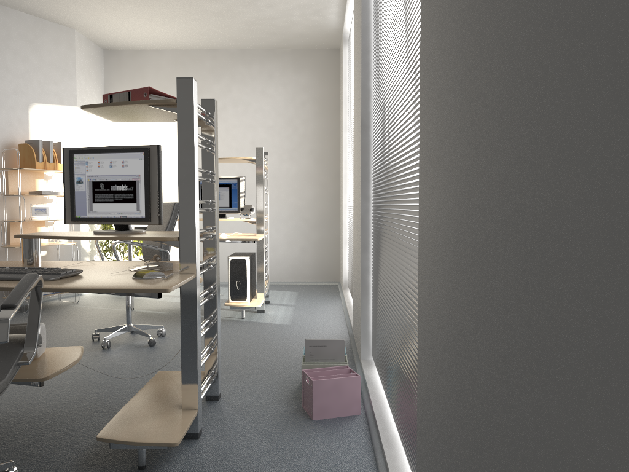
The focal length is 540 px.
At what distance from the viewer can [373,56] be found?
3330mm

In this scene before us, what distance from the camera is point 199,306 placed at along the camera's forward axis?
2.40 metres

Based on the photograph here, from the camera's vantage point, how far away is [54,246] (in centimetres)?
594

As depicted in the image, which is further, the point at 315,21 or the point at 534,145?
the point at 315,21

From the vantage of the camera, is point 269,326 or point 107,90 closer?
point 269,326

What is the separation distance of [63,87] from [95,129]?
0.75 m

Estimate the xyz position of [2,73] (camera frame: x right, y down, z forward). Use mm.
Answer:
(-3081, -1603, 5373)

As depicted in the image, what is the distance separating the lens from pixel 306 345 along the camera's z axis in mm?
2883

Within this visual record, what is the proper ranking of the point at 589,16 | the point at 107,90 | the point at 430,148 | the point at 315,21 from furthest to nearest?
the point at 107,90
the point at 315,21
the point at 430,148
the point at 589,16

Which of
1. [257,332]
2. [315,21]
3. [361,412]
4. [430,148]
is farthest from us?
[315,21]

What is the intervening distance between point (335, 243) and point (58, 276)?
5.02m

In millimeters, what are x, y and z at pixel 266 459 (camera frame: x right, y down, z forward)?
(-192, 902, 2201)

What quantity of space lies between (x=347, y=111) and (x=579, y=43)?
18.8ft

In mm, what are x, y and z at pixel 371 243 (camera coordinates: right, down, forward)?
(354, 44, 3397)

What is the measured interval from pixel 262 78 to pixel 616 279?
681cm

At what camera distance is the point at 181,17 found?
5718 millimetres

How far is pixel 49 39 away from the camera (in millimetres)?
5823

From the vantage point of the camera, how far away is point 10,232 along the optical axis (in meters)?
5.42

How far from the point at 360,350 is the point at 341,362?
603 millimetres

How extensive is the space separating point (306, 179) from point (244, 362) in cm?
377

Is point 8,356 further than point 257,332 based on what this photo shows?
No

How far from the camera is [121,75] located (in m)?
6.92

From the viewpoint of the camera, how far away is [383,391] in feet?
9.35
